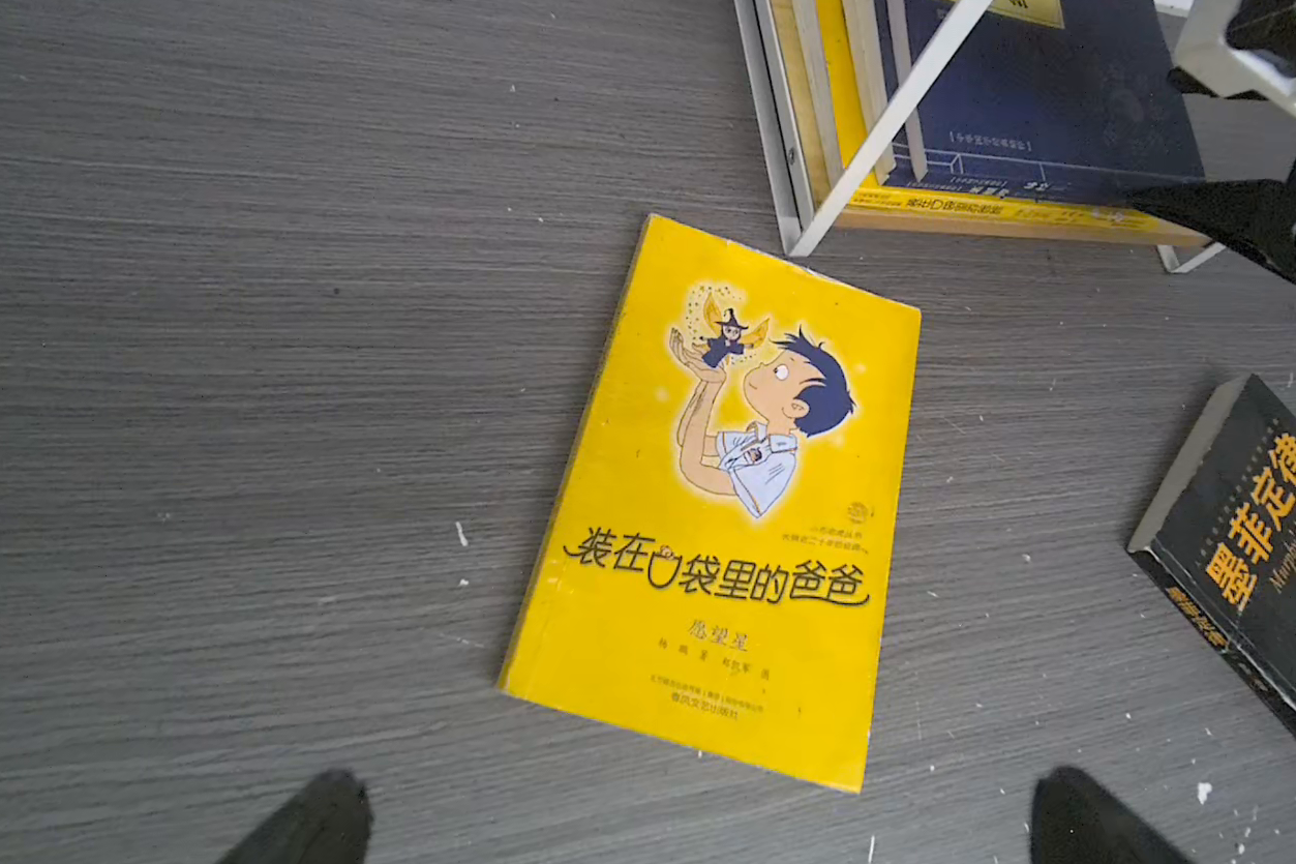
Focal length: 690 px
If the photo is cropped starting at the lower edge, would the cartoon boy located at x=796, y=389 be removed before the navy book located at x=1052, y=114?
yes
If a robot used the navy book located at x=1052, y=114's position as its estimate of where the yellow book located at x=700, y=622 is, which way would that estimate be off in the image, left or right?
right
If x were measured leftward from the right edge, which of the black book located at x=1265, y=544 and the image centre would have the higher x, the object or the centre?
the centre
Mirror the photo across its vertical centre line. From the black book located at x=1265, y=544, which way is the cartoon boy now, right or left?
right
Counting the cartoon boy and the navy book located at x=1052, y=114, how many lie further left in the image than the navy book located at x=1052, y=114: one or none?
one
